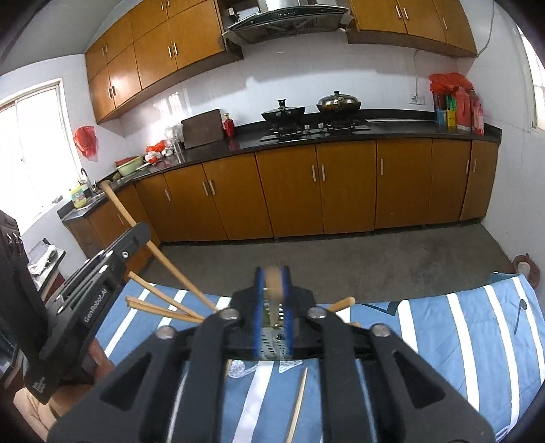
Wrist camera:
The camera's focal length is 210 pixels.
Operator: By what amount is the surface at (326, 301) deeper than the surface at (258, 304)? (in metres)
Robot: 1.01 m
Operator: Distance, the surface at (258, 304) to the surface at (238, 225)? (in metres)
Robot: 1.54 m
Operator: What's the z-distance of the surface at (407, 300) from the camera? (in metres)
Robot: 0.35 m
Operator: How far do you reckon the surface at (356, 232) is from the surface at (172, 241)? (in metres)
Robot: 1.65 m
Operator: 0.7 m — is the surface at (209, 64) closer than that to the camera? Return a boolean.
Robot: false
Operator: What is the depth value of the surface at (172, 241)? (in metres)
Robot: 1.86 m
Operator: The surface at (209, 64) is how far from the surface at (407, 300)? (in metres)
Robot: 1.90 m
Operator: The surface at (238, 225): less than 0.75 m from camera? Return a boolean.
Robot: false
